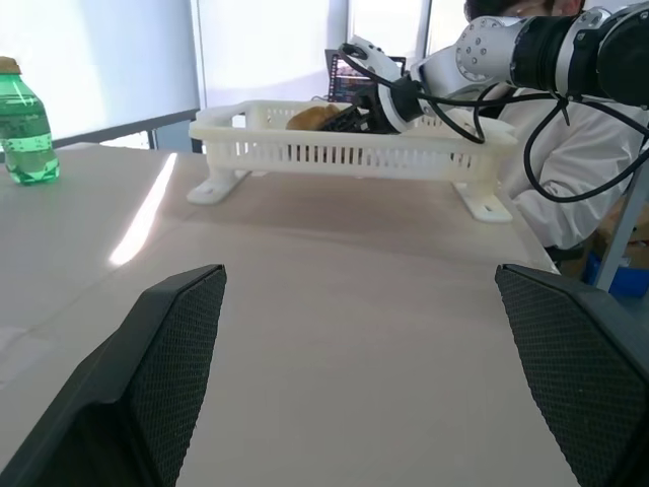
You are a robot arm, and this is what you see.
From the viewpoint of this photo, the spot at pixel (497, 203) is 48.8cm away.
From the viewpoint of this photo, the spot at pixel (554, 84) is 32.8cm away.
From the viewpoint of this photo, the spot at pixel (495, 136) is 40.4cm away.
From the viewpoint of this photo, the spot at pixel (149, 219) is 44.6cm away.
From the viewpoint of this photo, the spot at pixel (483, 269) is 35.9cm away.
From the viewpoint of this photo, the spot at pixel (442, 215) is 47.1cm away.
